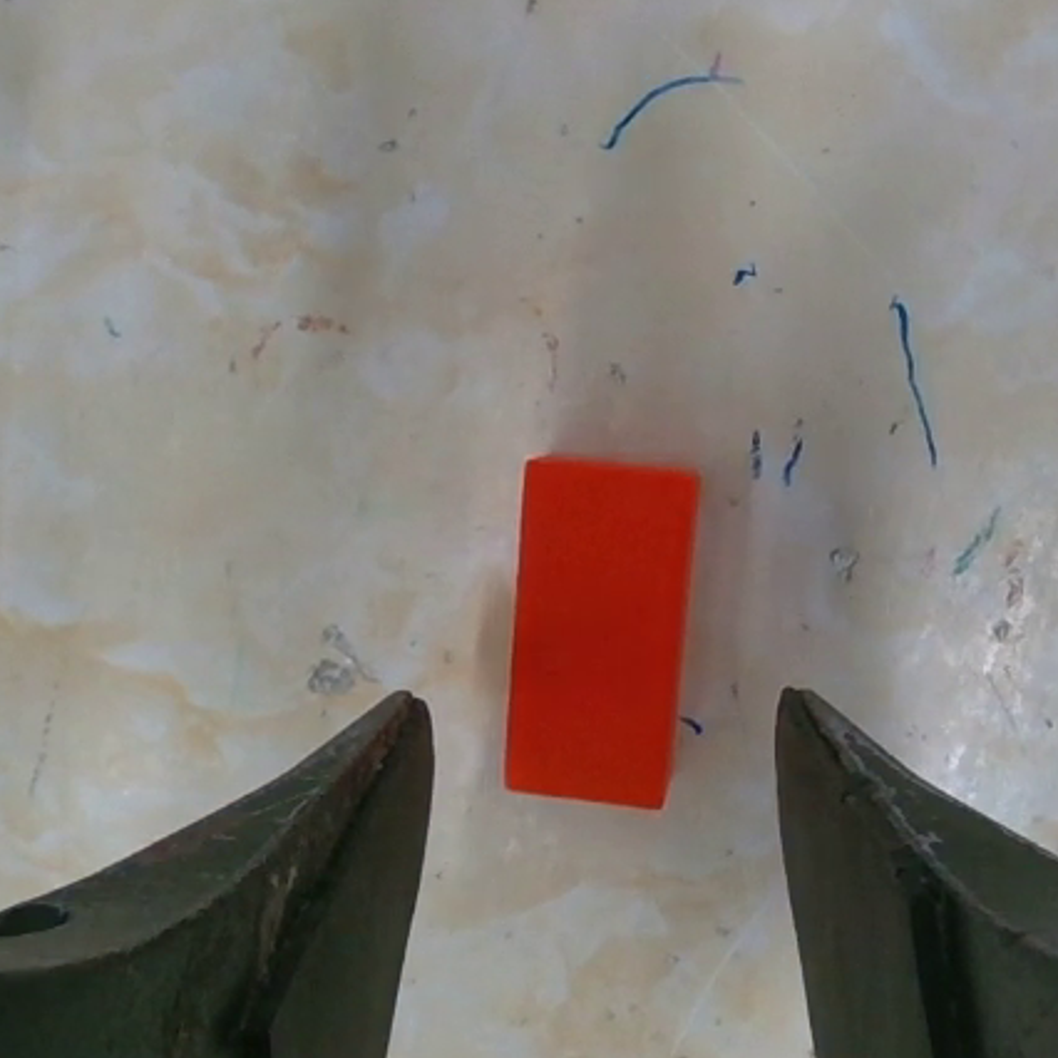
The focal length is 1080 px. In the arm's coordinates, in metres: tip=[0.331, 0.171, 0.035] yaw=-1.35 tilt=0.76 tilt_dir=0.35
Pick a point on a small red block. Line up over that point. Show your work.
Small red block: pixel (604, 512)
Where the gripper would land: (611, 697)
Error right in the picture ≈ -0.001 m
Error up in the picture ≈ 0.027 m
Picture right, in the arm's axes = (cos(yaw), sin(yaw)) = (cos(-1.35), sin(-1.35)) = (0.219, -0.976)
Picture up, in the arm's axes = (-sin(yaw), cos(yaw)) = (0.976, 0.219)
Move = error right × picture right + error up × picture up = -0.001 × (0.219, -0.976) + 0.027 × (0.976, 0.219) = (0.026, 0.007) m
Target = tip + move = (0.331, 0.171) + (0.026, 0.007) = (0.357, 0.178) m
Length of the move = √(0.026² + 0.007²) = 0.027 m
Already lined up (within 0.02 m)? 0.027 ≥ 0.02, so no
